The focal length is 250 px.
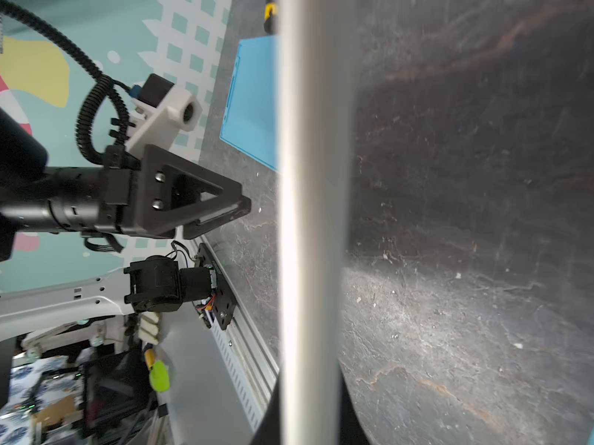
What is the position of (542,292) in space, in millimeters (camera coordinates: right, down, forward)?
(159, 42, 154)

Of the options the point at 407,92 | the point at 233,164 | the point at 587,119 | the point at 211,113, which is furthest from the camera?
the point at 211,113

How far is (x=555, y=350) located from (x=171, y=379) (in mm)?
855

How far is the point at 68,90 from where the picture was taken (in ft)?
1.766

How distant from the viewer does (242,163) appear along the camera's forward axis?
1.586 ft

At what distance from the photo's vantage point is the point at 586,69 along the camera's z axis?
14.3cm

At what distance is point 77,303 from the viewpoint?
407 millimetres

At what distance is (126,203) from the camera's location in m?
0.205

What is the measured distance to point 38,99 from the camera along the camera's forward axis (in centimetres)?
52.3

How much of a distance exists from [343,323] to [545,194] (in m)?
0.203

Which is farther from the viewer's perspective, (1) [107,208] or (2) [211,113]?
(2) [211,113]

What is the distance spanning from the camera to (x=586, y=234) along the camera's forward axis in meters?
0.141

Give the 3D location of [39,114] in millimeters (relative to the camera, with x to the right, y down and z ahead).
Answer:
(-523, -206, 530)

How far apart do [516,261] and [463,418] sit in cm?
11.8

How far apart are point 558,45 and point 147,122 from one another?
32.8 centimetres

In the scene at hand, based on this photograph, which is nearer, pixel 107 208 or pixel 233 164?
pixel 107 208

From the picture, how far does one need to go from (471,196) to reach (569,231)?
5.8cm

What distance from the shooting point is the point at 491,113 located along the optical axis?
181 mm

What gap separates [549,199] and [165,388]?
3.102ft

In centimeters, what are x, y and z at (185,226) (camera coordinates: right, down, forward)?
(-12.4, 0.3, 28.5)

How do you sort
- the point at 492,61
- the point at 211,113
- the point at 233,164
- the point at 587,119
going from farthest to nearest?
1. the point at 211,113
2. the point at 233,164
3. the point at 492,61
4. the point at 587,119

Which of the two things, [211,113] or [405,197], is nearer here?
[405,197]

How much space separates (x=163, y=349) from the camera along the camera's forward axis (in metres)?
0.823
